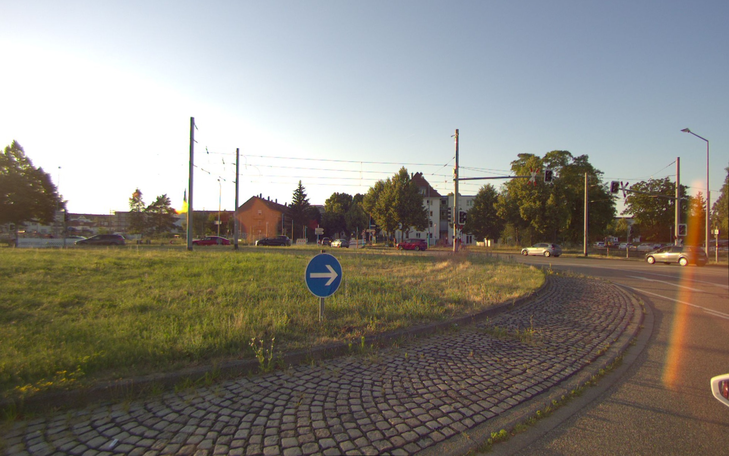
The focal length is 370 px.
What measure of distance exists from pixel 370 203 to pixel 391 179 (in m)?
10.7

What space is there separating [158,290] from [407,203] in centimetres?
5089

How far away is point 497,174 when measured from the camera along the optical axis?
27.2 meters

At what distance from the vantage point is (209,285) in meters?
7.68

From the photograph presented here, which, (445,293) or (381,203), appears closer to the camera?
(445,293)

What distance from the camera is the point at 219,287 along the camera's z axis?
718cm

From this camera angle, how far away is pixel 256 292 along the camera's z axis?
23.2ft

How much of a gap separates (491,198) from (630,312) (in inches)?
2161

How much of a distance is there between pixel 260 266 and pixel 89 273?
162 inches

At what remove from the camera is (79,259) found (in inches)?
461

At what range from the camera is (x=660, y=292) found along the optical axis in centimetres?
1032

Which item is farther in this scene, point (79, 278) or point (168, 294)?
point (79, 278)

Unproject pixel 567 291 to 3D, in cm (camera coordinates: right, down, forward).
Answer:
(504, 146, 940)

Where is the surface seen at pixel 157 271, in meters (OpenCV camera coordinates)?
(-5.29, 0.98, 9.41)

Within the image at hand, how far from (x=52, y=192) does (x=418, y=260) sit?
218ft

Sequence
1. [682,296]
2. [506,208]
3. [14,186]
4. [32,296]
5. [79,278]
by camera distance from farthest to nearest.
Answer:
[14,186] → [506,208] → [682,296] → [79,278] → [32,296]

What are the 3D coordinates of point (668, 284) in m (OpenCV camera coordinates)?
(9.77, 1.69, 12.13)

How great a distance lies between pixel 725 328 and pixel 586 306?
6.63ft

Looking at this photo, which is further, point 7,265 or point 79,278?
point 7,265

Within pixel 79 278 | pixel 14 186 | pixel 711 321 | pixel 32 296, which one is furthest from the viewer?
pixel 14 186

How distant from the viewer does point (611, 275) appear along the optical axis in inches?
585

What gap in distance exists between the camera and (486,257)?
19149 mm

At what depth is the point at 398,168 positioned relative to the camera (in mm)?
59094
